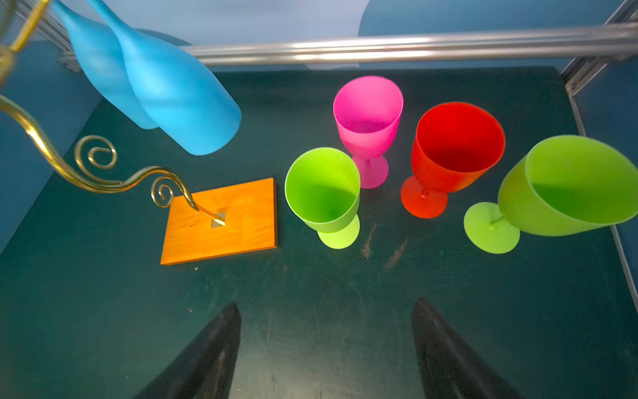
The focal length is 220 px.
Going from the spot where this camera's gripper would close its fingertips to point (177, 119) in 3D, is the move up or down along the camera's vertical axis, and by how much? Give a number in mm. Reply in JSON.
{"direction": "up", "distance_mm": 111}

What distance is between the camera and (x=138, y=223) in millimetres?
464

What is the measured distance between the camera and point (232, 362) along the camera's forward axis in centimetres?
8.9

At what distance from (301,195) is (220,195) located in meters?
0.234

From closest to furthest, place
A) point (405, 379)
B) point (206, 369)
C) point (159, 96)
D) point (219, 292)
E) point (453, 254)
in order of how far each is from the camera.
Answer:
point (206, 369)
point (159, 96)
point (405, 379)
point (453, 254)
point (219, 292)

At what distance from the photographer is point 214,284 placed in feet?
1.273

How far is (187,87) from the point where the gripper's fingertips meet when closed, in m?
0.225

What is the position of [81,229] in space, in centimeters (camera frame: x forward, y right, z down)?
(48.5, -51.9, 9.4)

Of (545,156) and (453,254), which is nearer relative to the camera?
(545,156)

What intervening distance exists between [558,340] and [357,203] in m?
0.314

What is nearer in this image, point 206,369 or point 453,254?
point 206,369

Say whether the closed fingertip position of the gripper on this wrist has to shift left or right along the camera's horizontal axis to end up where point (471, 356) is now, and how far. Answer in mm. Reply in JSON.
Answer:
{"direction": "right", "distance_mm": 44}

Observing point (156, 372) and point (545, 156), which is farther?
point (156, 372)

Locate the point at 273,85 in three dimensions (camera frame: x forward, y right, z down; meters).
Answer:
(0.550, -0.116, -0.224)

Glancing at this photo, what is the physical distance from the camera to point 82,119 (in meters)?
0.644

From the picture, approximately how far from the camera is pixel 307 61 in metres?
0.490

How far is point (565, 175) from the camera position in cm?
24.1

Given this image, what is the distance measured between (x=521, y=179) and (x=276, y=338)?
36.5 cm

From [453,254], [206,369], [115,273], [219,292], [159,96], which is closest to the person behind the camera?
[206,369]

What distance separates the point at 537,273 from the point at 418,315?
35.6 centimetres

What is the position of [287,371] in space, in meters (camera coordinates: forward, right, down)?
(0.321, -0.049, 0.252)

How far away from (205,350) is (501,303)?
387mm

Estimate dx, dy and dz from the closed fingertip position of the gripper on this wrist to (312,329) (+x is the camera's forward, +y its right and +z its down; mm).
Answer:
(241, -12, 154)

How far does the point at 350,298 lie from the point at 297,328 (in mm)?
91

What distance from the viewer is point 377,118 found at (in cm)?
33.1

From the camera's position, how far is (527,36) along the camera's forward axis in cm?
37.5

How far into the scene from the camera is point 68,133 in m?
0.619
